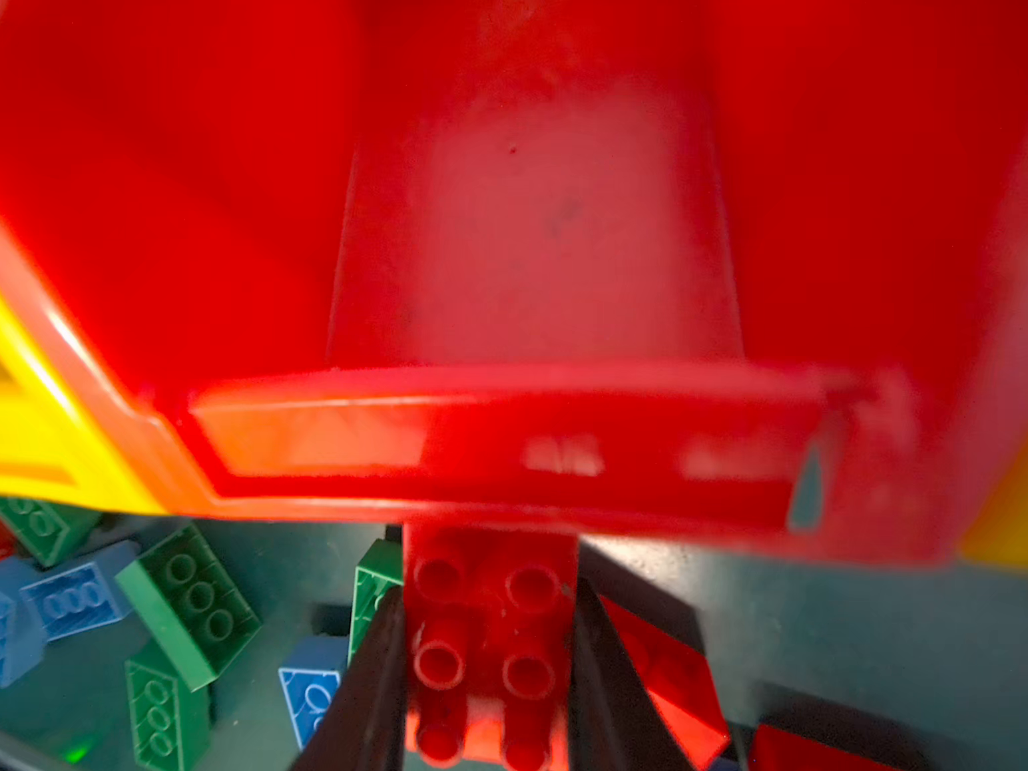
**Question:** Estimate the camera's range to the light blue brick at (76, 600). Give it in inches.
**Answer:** 9.3 inches

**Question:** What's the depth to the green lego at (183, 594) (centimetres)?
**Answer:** 21.3 centimetres

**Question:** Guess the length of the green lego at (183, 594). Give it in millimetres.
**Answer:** 64 millimetres

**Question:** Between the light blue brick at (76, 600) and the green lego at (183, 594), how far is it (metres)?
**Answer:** 0.077 metres

